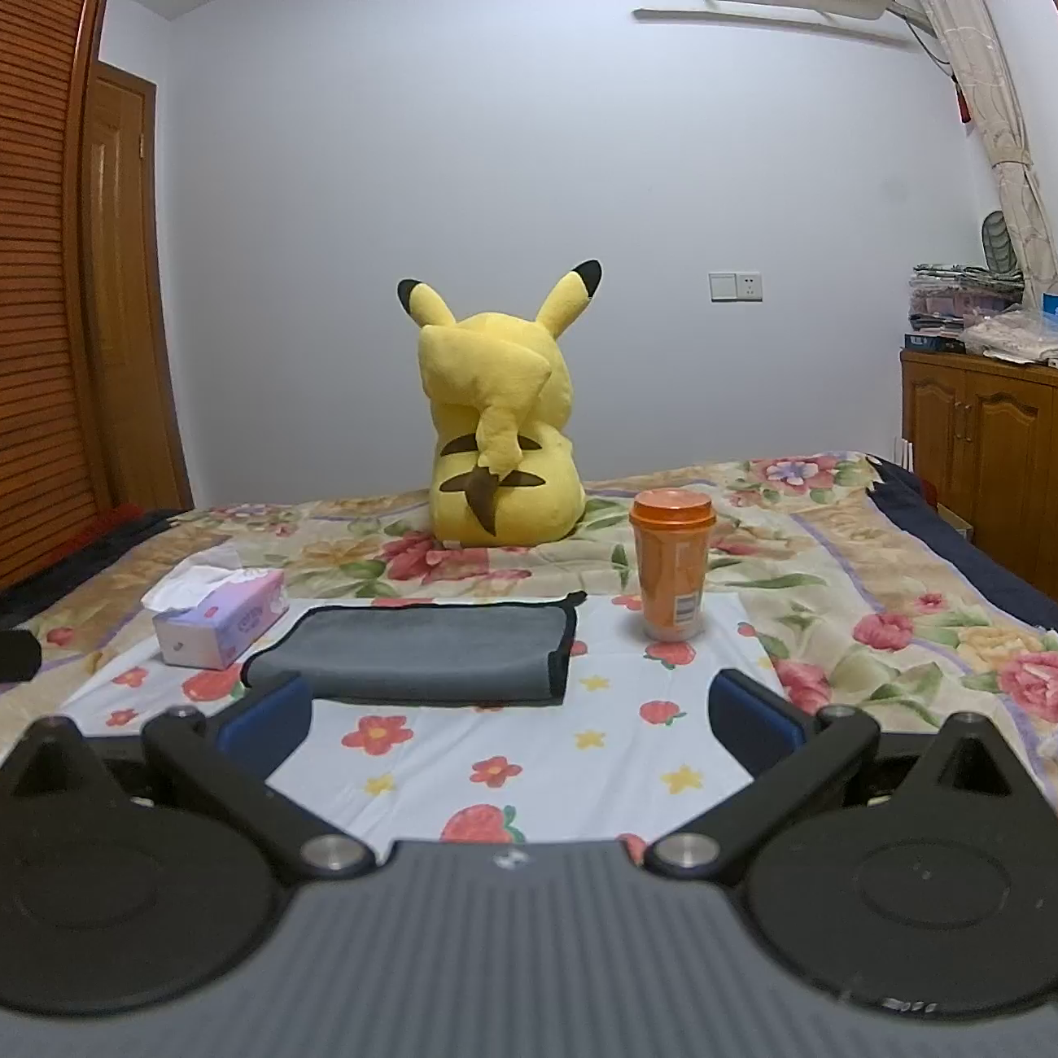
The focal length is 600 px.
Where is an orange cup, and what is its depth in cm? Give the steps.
Pixel: (671, 519)
Endpoints: (638, 564), (706, 564)
Span in the image = 706 - 638 = 68 px
Real span: about 6.5 cm
Depth = focal length * real span / span in the image = 600 * 6.5 / 68 = 57.4 cm
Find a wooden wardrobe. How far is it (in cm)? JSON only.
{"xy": [2, 475], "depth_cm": 73.1}
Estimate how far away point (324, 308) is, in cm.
183.1
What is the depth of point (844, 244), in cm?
157.3
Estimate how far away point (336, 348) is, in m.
1.87
